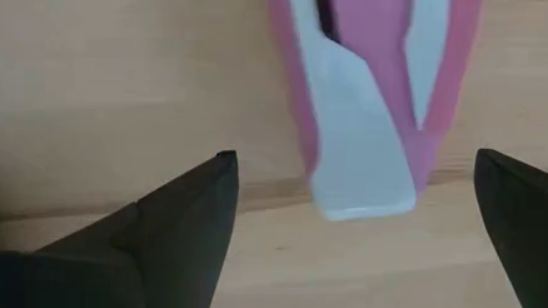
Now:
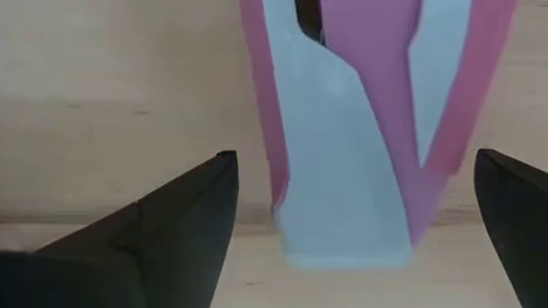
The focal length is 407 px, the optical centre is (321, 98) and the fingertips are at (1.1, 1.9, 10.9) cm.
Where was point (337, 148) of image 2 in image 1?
[355, 122]
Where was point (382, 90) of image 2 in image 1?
[385, 75]
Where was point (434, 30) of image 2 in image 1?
[423, 25]
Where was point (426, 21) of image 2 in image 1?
[416, 19]
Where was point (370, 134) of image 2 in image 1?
[379, 110]
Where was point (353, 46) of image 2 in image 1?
[362, 43]
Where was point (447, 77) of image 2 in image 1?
[435, 61]
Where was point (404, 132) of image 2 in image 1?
[404, 106]
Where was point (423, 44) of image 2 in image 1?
[415, 37]
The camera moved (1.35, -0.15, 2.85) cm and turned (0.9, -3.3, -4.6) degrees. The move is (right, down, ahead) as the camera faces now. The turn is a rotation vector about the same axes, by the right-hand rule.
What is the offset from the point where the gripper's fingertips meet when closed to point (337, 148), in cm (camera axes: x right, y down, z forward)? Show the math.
In image 1: (355, 122)
Lens distortion: small
With the camera's turn undone = (355, 122) rotated by (-0.9, 3.3, 4.6) degrees = (376, 132)
Parallax in x = 376 - 337 = 39 px
Pixels from centre = 376 - 321 = 55 px
Depth = (focal length * move right - pixels from centre * move ahead) / parallax = (407 * 1.35 - 55 * 2.85) / 39 = (549.45 - 156.75) / 39 = 392.7 / 39 = 10.1 cm
Right of the camera = (x - centre x) * depth / focal length = (337 - 321) * 10.1 / 407 = 0.4 cm
Down from the camera = (y - centre y) * depth / focal length = (148 - 98) * 10.1 / 407 = 1.2 cm
From the fingertips = (right, down, depth) - fingertips = (0.4, 1.2, 10.1) - (1.1, 1.9, 10.9) = (-0.7, -0.7, -0.8) cm
Between the fingers? yes
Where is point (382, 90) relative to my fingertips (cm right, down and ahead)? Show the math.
In image 1: (385, 75)
Lens distortion: small
With the camera's turn undone = (385, 75) rotated by (-0.9, 3.3, 4.6) degrees = (411, 87)
Parallax in x = 411 - 382 = 29 px
Pixels from centre = 411 - 321 = 90 px
Depth = (focal length * move right - pixels from centre * move ahead) / parallax = (407 * 1.35 - 90 * 2.85) / 29 = (549.45 - 256.5) / 29 = 292.95 / 29 = 10.1 cm
Right of the camera = (x - centre x) * depth / focal length = (382 - 321) * 10.1 / 407 = 1.5 cm
Down from the camera = (y - centre y) * depth / focal length = (90 - 98) * 10.1 / 407 = -0.2 cm
From the fingertips = (right, down, depth) - fingertips = (1.5, -0.2, 10.1) - (1.1, 1.9, 10.9) = (0.4, -2.1, -0.8) cm
Between the fingers? no
